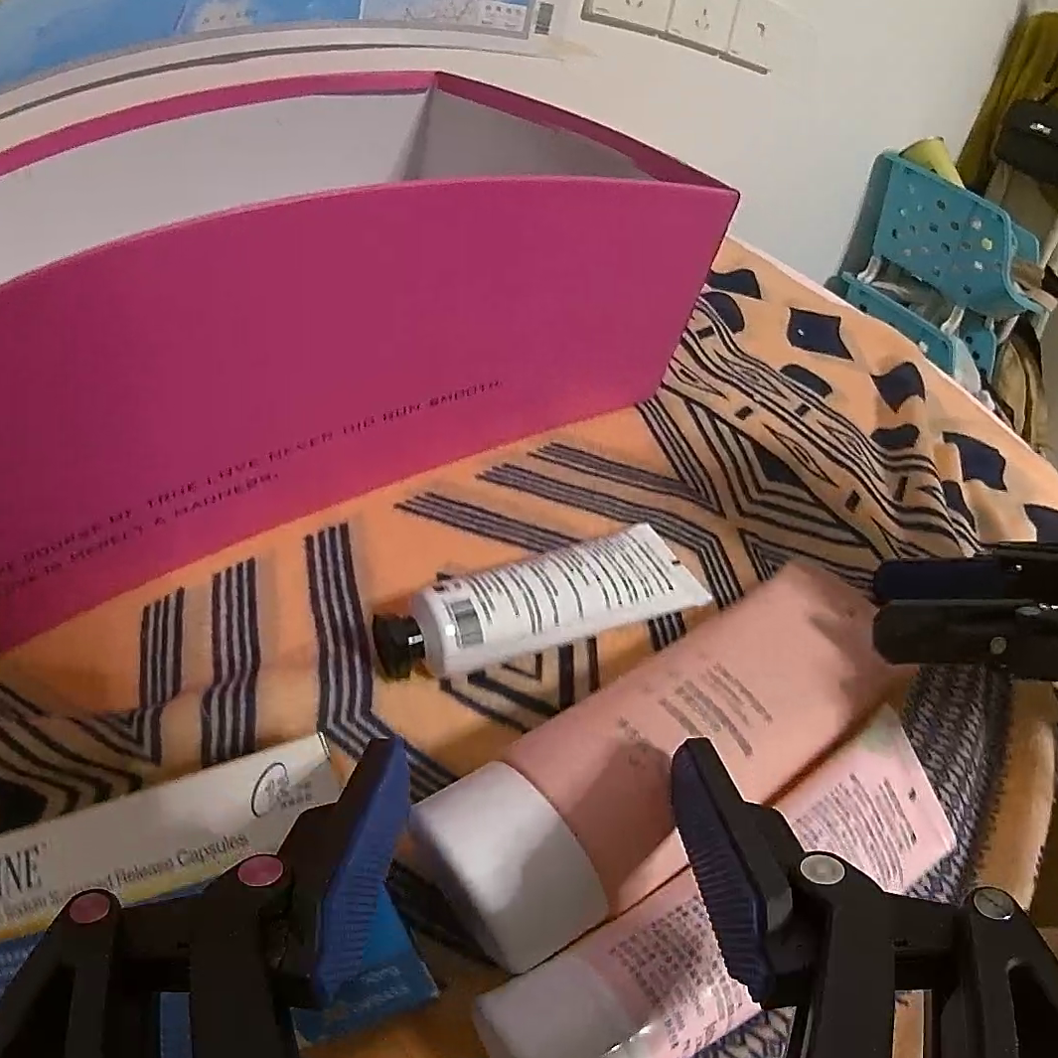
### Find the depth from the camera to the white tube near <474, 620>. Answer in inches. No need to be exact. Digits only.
6

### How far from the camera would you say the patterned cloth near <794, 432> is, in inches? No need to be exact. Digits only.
11

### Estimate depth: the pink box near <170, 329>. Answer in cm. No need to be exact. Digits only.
11

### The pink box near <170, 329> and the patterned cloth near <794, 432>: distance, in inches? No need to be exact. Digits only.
10

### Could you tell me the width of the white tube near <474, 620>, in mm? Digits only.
24

